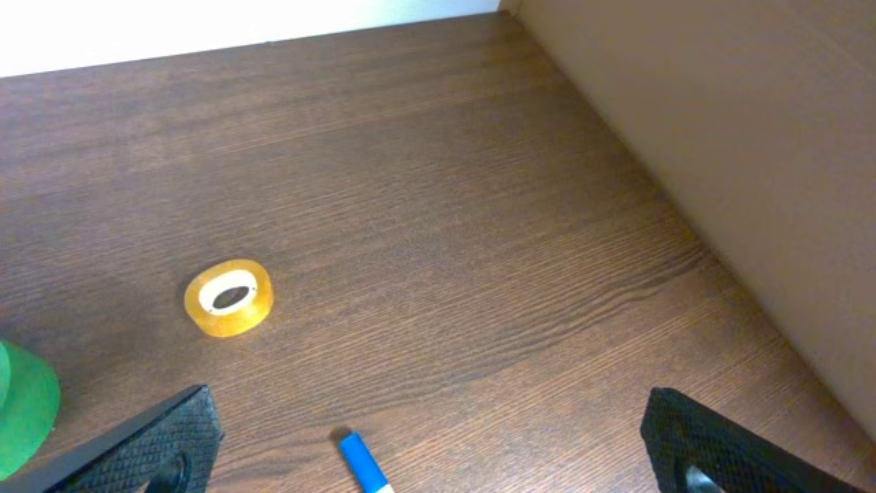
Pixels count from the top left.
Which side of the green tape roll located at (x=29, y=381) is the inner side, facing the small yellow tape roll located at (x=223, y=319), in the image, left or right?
right

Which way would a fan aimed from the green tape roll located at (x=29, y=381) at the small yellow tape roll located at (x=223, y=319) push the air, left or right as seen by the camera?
right

